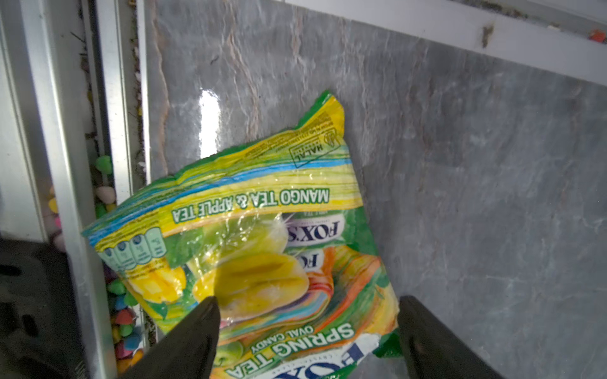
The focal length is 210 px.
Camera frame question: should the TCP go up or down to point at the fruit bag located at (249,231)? up
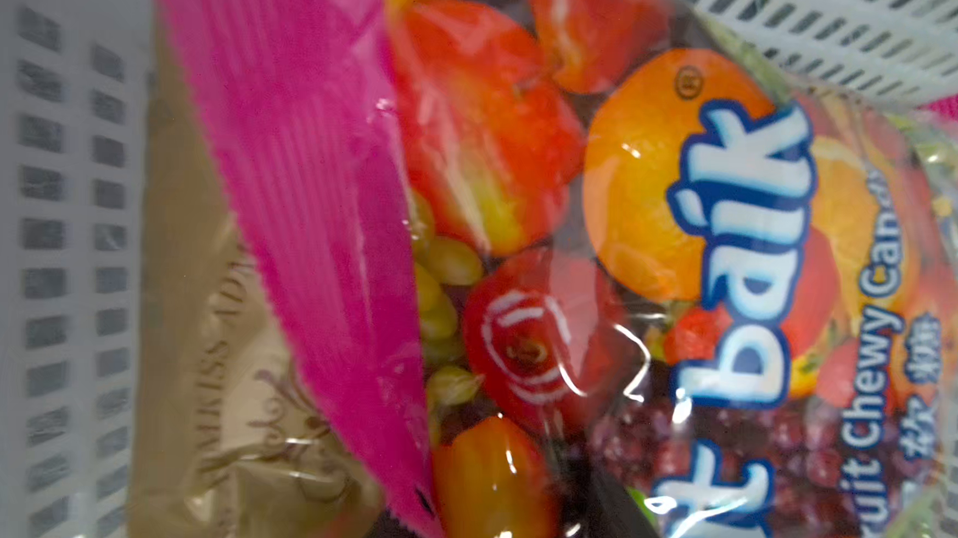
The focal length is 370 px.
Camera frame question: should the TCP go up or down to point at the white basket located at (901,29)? up
